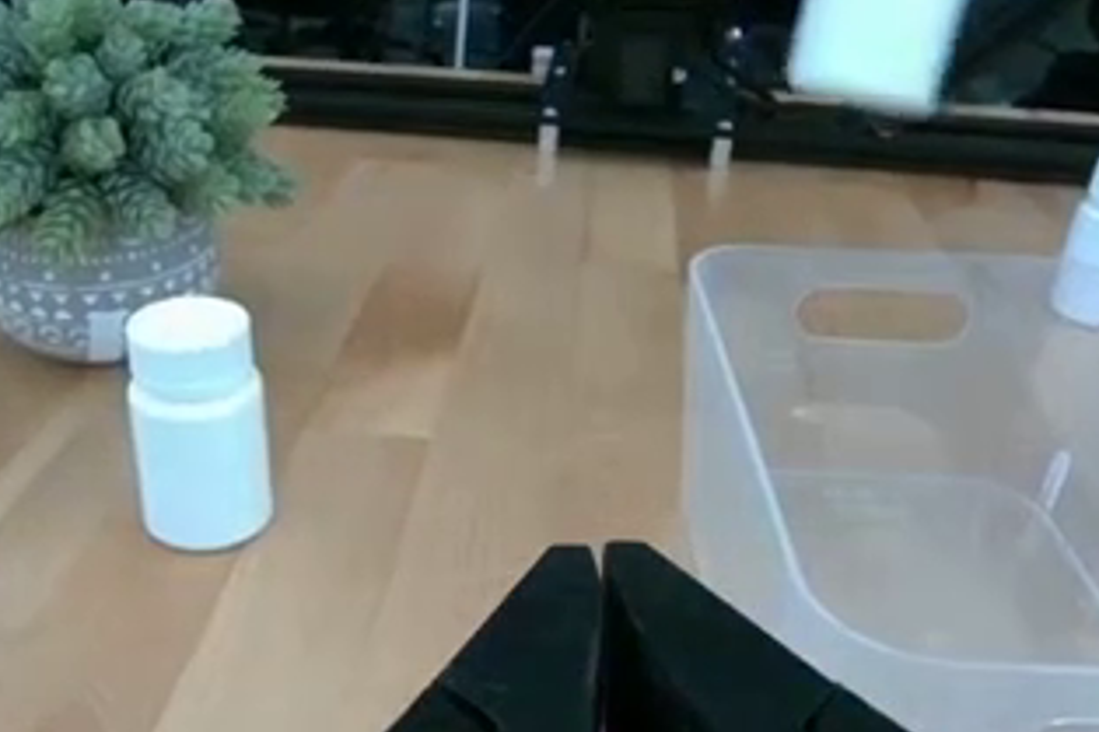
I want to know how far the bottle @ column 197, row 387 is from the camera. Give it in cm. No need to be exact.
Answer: 33 centimeters
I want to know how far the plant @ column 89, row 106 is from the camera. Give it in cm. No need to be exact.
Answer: 40 centimeters
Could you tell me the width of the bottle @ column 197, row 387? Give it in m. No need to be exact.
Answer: 0.04 meters
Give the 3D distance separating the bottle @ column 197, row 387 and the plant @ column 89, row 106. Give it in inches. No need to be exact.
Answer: 5 inches
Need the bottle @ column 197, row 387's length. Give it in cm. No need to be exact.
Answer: 8 centimeters
